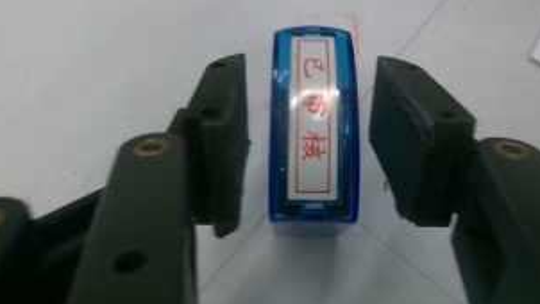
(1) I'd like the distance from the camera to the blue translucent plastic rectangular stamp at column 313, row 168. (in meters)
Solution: 0.093 meters
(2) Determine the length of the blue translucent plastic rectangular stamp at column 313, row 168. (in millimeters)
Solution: 50 millimeters
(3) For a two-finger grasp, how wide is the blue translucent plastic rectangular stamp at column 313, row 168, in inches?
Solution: 0.8 inches
